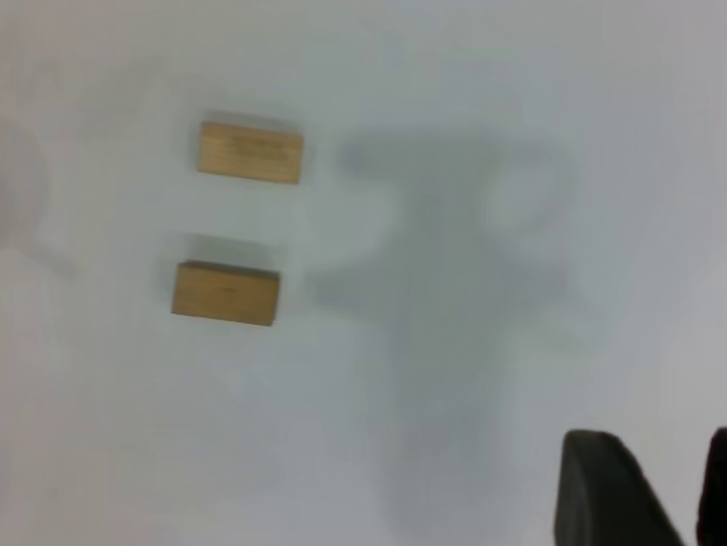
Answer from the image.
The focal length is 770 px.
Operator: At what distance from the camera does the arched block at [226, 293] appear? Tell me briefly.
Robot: 18.3 inches from the camera.
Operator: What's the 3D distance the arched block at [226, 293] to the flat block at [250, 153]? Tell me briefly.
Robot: Best guess: 3.5 inches.
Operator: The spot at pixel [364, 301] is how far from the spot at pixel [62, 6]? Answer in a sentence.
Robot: They're about 10.2 inches apart.
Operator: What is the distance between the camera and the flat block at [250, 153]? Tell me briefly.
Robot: Close to 18.7 inches.
